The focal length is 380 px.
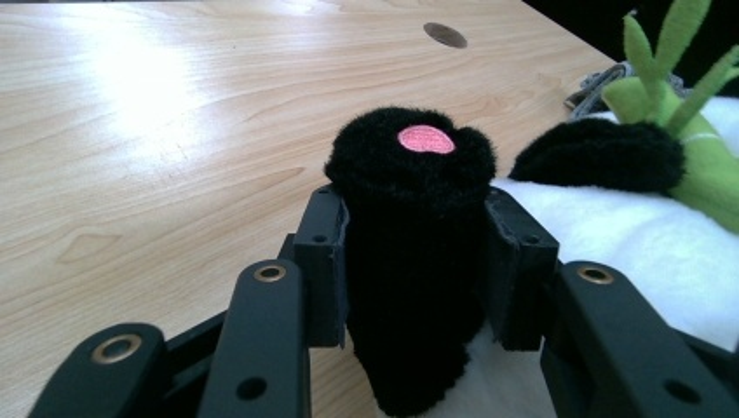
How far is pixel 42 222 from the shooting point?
14.9 cm

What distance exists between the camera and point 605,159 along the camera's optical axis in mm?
102

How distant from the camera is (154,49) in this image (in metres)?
0.238

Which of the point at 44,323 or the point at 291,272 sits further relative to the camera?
the point at 44,323

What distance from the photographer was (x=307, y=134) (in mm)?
228

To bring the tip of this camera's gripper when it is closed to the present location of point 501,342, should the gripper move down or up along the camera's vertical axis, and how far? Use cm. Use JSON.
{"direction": "down", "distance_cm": 2.8}

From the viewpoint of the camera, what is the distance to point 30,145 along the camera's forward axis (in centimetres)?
16.9

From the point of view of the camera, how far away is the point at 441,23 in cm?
40.4

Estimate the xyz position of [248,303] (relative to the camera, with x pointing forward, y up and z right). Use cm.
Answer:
(6.5, -1.6, -2.1)

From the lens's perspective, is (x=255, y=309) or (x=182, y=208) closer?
(x=255, y=309)

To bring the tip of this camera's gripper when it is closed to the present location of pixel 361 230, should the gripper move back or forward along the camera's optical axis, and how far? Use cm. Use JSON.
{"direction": "back", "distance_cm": 1.9}

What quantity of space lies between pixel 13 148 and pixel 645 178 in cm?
24.0

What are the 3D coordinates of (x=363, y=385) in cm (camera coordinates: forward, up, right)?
(14.3, -6.7, -0.2)

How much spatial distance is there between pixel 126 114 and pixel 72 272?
9.5 centimetres

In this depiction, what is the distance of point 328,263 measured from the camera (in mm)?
78

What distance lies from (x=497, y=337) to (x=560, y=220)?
0.124ft

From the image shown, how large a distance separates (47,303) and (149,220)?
46 mm

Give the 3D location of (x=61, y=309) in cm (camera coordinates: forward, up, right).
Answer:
(13.1, -3.5, -10.8)

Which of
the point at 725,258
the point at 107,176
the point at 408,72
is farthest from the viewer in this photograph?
the point at 408,72

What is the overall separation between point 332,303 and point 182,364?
3.0 centimetres

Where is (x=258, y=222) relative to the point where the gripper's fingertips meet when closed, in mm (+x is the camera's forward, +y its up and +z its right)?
(67, -4, -62)

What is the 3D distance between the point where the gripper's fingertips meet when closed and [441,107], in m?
0.204

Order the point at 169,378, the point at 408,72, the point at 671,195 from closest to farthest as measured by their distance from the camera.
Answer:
the point at 169,378
the point at 671,195
the point at 408,72

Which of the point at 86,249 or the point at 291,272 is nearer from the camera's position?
the point at 291,272

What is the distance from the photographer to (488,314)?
0.292 feet

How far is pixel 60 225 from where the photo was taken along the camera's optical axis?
150 millimetres

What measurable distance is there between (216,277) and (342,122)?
0.131 meters
